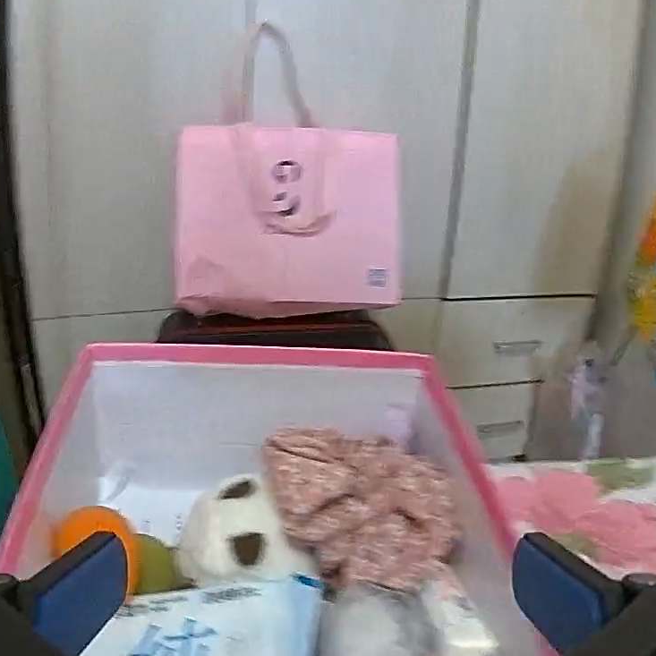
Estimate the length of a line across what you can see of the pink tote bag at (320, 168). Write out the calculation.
Physical size ≈ 31.3 cm
Endpoints: (177, 171), (398, 167)
Size in the image = √((398 − 177)² + (171 − 167)²) = 221 px
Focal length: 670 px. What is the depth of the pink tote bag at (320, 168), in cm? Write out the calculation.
Distance from the camera = focal length × physical size ÷ size in the image = 670 × 31.3 ÷ 221 = 94.9 cm
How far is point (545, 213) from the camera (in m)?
1.13
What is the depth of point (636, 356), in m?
1.13
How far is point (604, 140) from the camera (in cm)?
107.7
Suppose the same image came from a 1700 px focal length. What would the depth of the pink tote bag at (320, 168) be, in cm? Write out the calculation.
Distance from the camera = focal length × physical size ÷ size in the image = 1700 × 31.3 ÷ 221 = 240.8 cm
